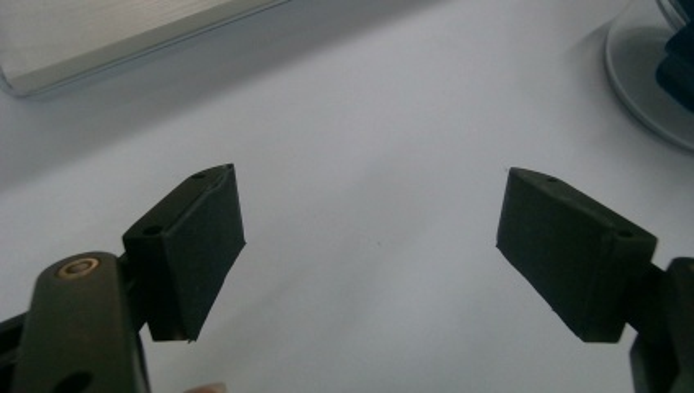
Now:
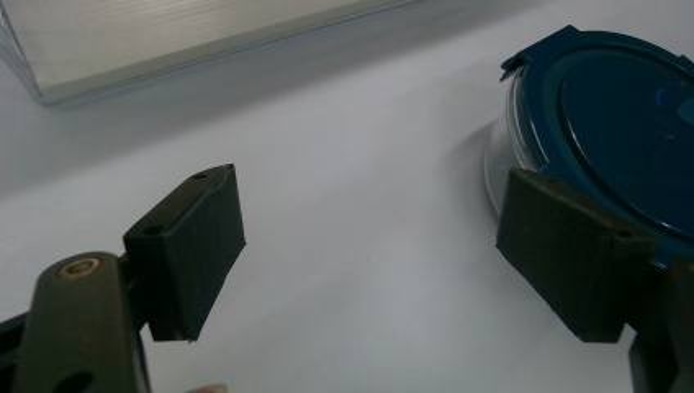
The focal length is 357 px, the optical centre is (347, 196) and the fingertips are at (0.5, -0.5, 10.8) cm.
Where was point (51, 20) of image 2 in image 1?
[14, 2]
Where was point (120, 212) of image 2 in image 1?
[113, 206]
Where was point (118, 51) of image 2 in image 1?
[91, 32]
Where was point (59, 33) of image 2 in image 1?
[25, 17]
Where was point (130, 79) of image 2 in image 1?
[108, 62]
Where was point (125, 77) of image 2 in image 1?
[102, 61]
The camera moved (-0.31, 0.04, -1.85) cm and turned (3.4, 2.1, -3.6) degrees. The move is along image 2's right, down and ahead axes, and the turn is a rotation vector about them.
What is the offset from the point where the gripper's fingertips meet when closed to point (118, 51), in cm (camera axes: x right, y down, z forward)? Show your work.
Match in image 1: (91, 32)
Lens distortion: small
Corrected for the turn = (91, 32) rotated by (-3.4, -2.1, 3.6) degrees = (88, 37)
Disparity in x = 88 - 118 = -30 px
Pixels from centre = 88 - 347 = -259 px
Depth = (focal length × move right - pixels from centre × move ahead) / disparity = (357 × (-0.31) - (-259) × (-1.85)) / (-30) = (-110.67 - 479.15) / (-30) = -589.82 / (-30) = 19.7 cm
Right of the camera ≈ -12.8 cm
Down from the camera ≈ -8.1 cm
Offset = (right, down, depth) - fingertips = (-12.8, -8.1, 19.7) - (0.5, -0.5, 10.8) = (-13.3, -7.6, 8.9) cm
Between the fingers? no
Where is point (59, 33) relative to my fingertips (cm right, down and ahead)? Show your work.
Match in image 1: (25, 17)
Lens distortion: small
Corrected for the turn = (25, 17) rotated by (-3.4, -2.1, 3.6) degrees = (22, 17)
Disparity in x = 22 - 59 = -37 px
Pixels from centre = 22 - 347 = -325 px
Depth = (focal length × move right - pixels from centre × move ahead) / disparity = (357 × (-0.31) - (-325) × (-1.85)) / (-37) = (-110.67 - 601.25) / (-37) = -711.92 / (-37) = 19.2 cm
Right of the camera ≈ -15.7 cm
Down from the camera ≈ -8.9 cm
Offset = (right, down, depth) - fingertips = (-15.7, -8.9, 19.2) - (0.5, -0.5, 10.8) = (-16.2, -8.4, 8.4) cm
Between the fingers? no
